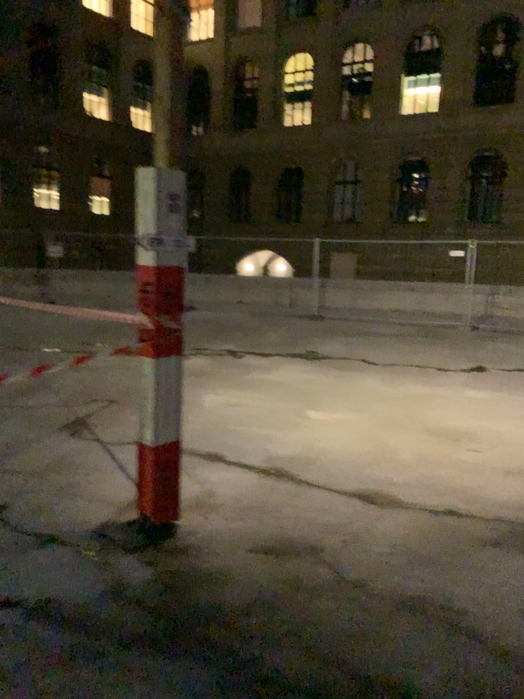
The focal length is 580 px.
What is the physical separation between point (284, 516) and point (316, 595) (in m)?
0.90

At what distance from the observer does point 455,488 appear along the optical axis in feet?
13.3

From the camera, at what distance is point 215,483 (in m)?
4.11

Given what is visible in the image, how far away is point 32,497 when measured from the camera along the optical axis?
3.83m

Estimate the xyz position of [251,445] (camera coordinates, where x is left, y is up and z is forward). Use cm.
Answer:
(8, -86, 487)

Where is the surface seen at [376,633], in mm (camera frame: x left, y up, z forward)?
(-486, -1224, 2455)

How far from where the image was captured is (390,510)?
12.3 feet

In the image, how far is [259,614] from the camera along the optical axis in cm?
259

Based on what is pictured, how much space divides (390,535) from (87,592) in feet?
5.59

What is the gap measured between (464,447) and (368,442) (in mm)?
764

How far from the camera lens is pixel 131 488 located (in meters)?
3.89

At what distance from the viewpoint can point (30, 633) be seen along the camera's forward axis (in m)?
2.42

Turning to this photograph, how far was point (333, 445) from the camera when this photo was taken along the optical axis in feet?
15.9

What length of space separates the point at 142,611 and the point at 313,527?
1228 mm

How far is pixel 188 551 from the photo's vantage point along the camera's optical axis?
3.13 m

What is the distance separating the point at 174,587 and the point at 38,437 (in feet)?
8.72

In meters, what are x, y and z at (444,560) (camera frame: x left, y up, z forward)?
(-0.98, -1.16, 3.12)
